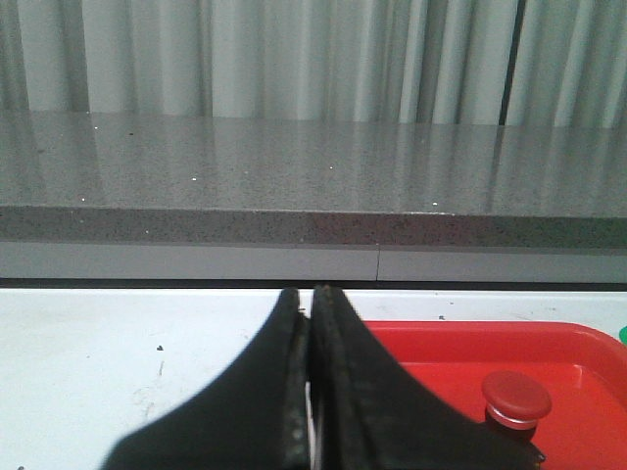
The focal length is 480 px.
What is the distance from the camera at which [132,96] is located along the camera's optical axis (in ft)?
3.450

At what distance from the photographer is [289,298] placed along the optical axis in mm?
115

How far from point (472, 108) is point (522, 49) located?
0.489ft

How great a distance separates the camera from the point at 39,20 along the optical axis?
0.988m

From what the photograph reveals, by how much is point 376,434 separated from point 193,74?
104.8 centimetres

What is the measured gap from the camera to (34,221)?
0.518 metres

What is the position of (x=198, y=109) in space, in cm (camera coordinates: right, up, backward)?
(-25.4, 22.8, -105.4)

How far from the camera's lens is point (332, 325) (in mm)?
97

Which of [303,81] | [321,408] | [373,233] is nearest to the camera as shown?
[321,408]

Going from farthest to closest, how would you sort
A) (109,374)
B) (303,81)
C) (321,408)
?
1. (303,81)
2. (109,374)
3. (321,408)

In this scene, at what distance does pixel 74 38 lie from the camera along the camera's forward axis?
1.022 metres

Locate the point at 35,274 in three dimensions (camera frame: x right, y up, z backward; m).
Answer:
(-0.314, -0.069, -0.547)

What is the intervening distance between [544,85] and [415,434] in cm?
112.9

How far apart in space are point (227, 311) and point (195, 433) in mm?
455

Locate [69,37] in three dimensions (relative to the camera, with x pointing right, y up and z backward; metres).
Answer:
(-0.518, 0.371, -1.024)

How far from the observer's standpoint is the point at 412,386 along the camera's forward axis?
76 millimetres

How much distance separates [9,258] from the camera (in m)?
0.537

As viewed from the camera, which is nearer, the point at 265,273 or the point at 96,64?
the point at 265,273

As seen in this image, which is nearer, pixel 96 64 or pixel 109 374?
pixel 109 374

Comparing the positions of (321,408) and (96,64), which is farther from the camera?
(96,64)

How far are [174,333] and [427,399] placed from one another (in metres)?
0.429

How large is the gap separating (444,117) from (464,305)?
2.044 feet

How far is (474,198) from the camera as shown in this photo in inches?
22.83
